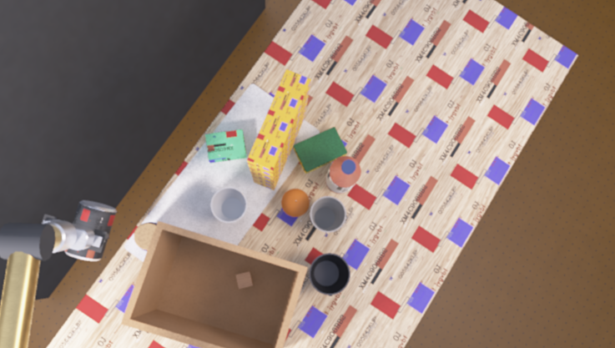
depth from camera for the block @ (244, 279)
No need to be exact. 119 centimeters
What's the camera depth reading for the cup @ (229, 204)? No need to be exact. 124 centimeters
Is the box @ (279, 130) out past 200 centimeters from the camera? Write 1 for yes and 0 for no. 0
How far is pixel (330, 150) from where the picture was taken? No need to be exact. 125 centimeters
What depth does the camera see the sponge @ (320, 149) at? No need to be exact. 125 centimeters
